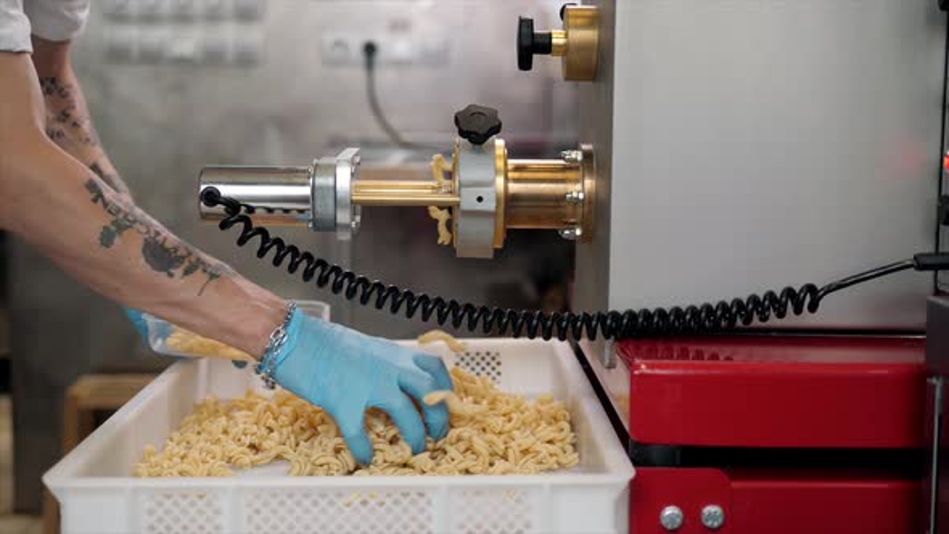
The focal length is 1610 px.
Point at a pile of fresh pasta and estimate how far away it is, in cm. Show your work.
Location: (327, 452)
Endpoints: (147, 449), (571, 430)
Span in the image = √((571 − 147)² + (449 − 430)²) = 424 px
True span ≈ 33.0 cm
Distance from the camera = focal length × true span ÷ span in the image = 1610 × 33.0 ÷ 424 = 125.3 cm
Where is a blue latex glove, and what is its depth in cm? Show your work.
Location: (362, 382)
Endpoints: (283, 346), (447, 420)
Span in the image = √((447 − 283)² + (420 − 346)²) = 180 px
True span ≈ 13.7 cm
Distance from the camera = focal length × true span ÷ span in the image = 1610 × 13.7 ÷ 180 = 122.5 cm
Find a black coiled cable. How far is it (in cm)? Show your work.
Location: (536, 317)
Endpoints: (221, 227), (941, 266)
Span in the image = √((941 − 221)² + (266 − 227)²) = 721 px
True span ≈ 56.9 cm
Distance from the camera = focal length × true span ÷ span in the image = 1610 × 56.9 ÷ 721 = 127.1 cm
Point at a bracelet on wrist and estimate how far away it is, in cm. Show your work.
Location: (274, 349)
Endpoints: (264, 386), (291, 301)
Span in the image = √((291 − 264)² + (386 − 301)²) = 89 px
True span ≈ 6.9 cm
Distance from the camera = focal length × true span ÷ span in the image = 1610 × 6.9 ÷ 89 = 124.8 cm
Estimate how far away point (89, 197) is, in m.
1.19
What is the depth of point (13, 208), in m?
1.17
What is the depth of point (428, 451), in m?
1.22
